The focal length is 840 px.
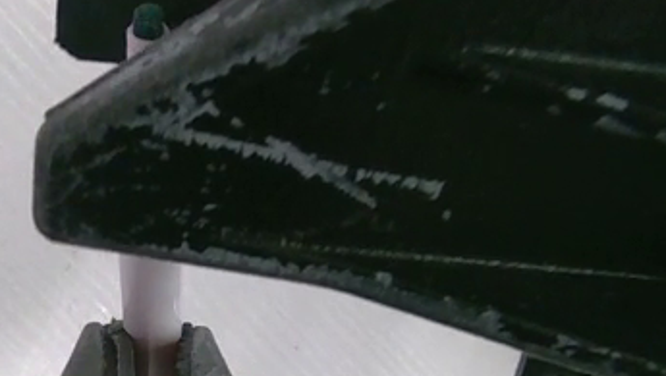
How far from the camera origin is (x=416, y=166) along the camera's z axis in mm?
75

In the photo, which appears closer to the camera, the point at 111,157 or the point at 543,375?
the point at 111,157

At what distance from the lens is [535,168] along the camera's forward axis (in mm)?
76

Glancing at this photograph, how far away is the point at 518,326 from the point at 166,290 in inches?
1.94

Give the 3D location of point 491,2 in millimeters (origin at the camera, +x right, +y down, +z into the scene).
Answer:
(11, -13, 65)

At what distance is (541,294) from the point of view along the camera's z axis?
84 millimetres

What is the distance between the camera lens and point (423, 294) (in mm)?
82

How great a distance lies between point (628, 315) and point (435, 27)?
36 mm

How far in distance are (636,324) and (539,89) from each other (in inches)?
1.09

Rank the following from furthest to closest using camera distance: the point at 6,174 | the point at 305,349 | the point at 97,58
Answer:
1. the point at 305,349
2. the point at 6,174
3. the point at 97,58

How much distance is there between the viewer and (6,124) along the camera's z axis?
0.758 feet

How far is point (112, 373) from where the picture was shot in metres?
0.112

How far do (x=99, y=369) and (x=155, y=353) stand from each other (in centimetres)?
1.1

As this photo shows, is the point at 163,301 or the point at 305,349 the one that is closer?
the point at 163,301

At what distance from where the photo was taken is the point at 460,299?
82 mm

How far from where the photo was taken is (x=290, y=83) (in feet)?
0.223

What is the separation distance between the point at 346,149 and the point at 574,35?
0.063 ft

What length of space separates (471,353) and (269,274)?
12.28 inches

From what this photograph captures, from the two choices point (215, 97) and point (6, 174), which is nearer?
point (215, 97)

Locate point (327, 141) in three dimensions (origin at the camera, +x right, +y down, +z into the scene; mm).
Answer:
(-1, -4, 72)

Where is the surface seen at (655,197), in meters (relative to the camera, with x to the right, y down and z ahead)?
(0.028, 0.001, 0.080)

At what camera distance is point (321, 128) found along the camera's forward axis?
71mm

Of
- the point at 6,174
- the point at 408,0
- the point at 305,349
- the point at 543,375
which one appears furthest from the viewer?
the point at 543,375
